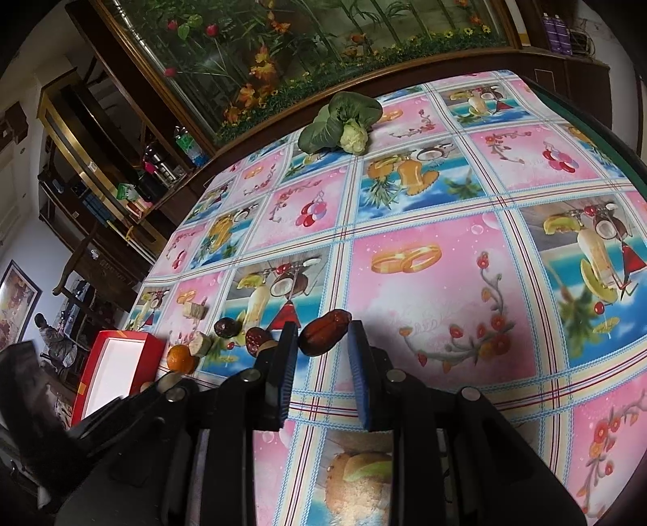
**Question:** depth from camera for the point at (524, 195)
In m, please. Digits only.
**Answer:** 0.150

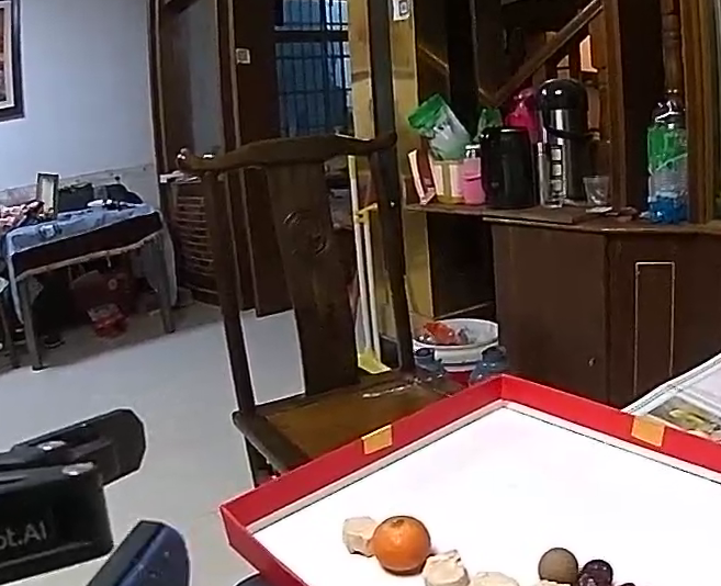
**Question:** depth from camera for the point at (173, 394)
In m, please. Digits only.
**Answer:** 2.858

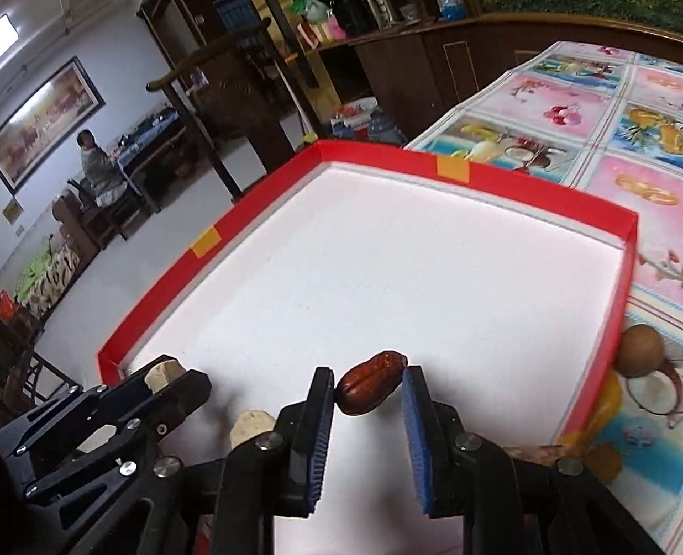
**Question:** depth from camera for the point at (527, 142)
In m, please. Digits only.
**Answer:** 0.247

